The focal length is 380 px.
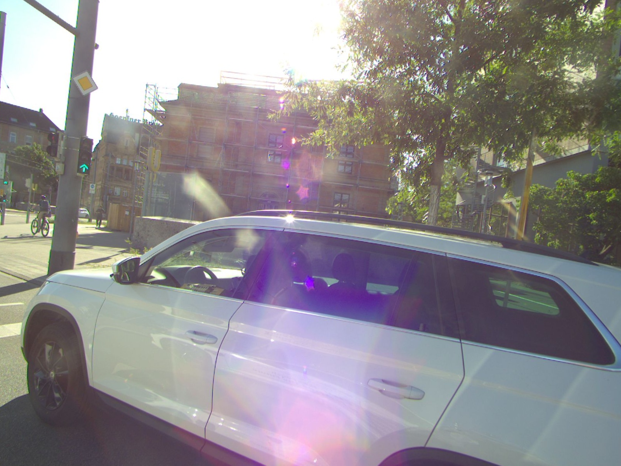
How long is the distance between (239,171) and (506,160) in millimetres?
28339

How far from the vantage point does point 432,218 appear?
15.5 feet

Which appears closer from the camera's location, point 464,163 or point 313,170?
point 464,163

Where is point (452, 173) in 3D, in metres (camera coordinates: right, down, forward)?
(1.94, -0.78, 5.37)

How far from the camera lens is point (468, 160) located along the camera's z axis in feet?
15.7

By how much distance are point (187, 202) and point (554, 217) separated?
2052 cm

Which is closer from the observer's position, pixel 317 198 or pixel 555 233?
pixel 555 233

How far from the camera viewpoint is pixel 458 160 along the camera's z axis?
199 inches

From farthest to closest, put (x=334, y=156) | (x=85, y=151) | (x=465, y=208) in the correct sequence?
(x=465, y=208), (x=85, y=151), (x=334, y=156)

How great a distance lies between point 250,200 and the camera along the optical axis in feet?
106

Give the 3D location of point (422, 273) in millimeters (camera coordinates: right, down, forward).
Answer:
(527, 184, 1843)

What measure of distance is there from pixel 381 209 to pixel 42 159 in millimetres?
67063

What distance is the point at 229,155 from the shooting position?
3311 cm

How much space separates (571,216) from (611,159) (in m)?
19.0

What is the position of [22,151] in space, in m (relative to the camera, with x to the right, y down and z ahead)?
(-51.14, -13.94, 65.89)

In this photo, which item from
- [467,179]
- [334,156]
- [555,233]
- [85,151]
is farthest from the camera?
[555,233]

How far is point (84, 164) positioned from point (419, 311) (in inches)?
330

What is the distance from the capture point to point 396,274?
176 centimetres

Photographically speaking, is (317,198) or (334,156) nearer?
(334,156)

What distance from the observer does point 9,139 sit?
72.2 meters

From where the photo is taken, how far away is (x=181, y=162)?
3290 cm

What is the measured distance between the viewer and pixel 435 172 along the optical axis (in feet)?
15.4

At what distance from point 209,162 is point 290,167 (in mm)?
7329
